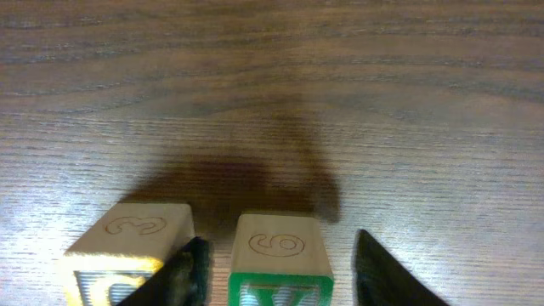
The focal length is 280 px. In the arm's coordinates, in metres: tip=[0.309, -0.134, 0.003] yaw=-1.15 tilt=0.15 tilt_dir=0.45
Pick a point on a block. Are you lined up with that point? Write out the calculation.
Block: at (114, 258)
Where the gripper would land: (269, 251)
Error right in the picture ≈ -0.045 m
Error up in the picture ≈ 0.008 m (measured parallel to the ground, though from here the point appears below the landing spot)
Picture right, in the arm's axes = (cos(yaw), sin(yaw)) = (cos(-1.15), sin(-1.15)) = (0.408, -0.913)
Picture up, in the arm's axes = (-sin(yaw), cos(yaw)) = (0.913, 0.408)
Move = error right × picture right + error up × picture up = -0.045 × (0.408, -0.913) + 0.008 × (0.913, 0.408) = (-0.011, 0.044) m
Target = tip + move = (0.309, -0.134) + (-0.011, 0.044) = (0.298, -0.090) m
Length of the move = √((-0.011)² + 0.044²) = 0.045 m
Lined up (within 0.02 m)? 0.045 ≥ 0.02, so no
